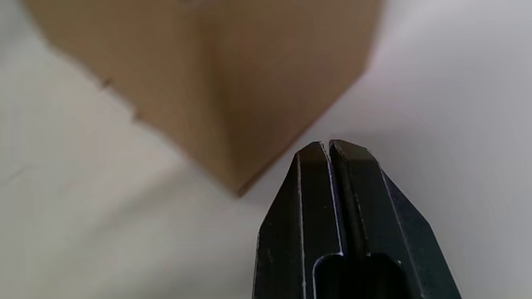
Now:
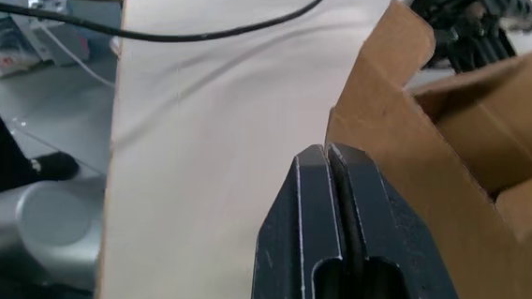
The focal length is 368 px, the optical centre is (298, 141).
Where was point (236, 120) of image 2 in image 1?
out of view
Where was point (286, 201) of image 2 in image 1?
on the gripper
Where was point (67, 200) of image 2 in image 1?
out of view
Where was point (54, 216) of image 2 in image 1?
out of view
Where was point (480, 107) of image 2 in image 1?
out of view
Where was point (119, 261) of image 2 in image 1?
out of view
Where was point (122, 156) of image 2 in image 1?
out of view
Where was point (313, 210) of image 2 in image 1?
on the gripper
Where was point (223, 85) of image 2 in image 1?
out of view
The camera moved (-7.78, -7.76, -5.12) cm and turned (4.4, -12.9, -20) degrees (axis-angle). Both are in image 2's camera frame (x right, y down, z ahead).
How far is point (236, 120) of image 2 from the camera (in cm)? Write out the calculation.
Match in image 1: out of view, so can't triangulate
Depth by eye ≈ 23.1 cm
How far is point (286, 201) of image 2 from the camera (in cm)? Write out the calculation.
Match in image 1: it moves with the camera, so can't triangulate
Depth by eye ≈ 6.9 cm
